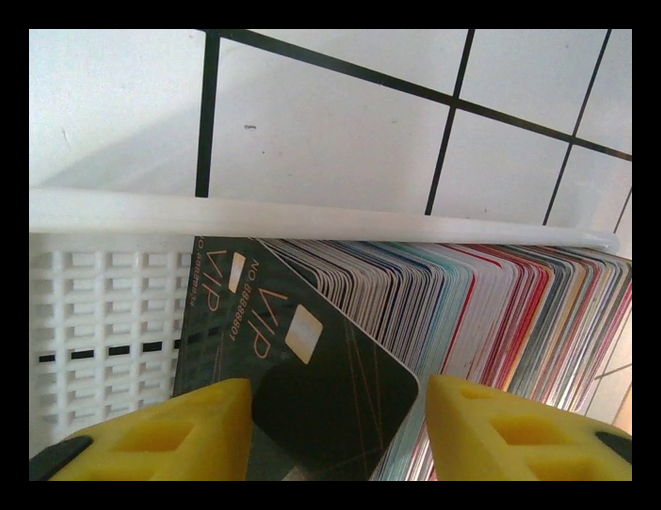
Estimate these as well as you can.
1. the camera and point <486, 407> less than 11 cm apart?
Yes
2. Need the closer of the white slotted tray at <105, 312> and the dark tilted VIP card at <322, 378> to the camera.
The dark tilted VIP card
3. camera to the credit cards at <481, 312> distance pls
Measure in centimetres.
11.5 cm
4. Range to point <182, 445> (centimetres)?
6.1 cm
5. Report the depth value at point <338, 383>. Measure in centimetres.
7.1 cm
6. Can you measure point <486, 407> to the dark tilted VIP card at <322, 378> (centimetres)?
3.2 cm
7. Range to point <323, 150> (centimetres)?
13.1 cm
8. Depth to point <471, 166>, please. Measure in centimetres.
17.3 cm
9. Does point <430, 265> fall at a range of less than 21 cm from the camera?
Yes
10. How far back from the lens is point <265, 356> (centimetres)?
8.6 cm
